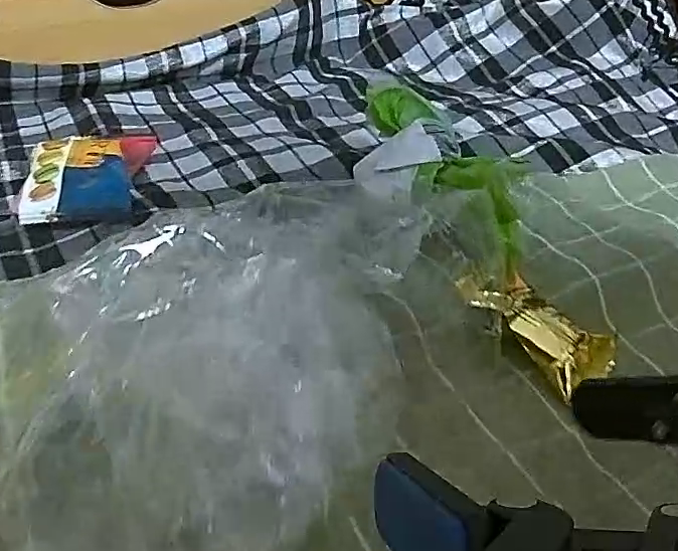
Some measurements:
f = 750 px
### Depth estimate for the checked blanket at pixel (242, 89), please. A rough figure will do.
52cm

### Work out which of the small colorful packet at pixel (83, 177) and the spot at pixel (657, 532) is closer to the camera.
The spot at pixel (657, 532)

### How far does the spot at pixel (631, 59) sit from the checked blanket at pixel (242, 89)? A rough figure will do.
31cm

### Tell which is farther away: the spot at pixel (550, 171) or the spot at pixel (259, 508).
The spot at pixel (550, 171)

### distance from camera to the spot at pixel (12, 158)? A rough figure will do.
40cm

### What's nearer the camera in this picture, the spot at pixel (631, 59) or the spot at pixel (406, 548)?
The spot at pixel (406, 548)

### what is distance of the spot at pixel (435, 85) to the camera
A rough figure will do.
56cm

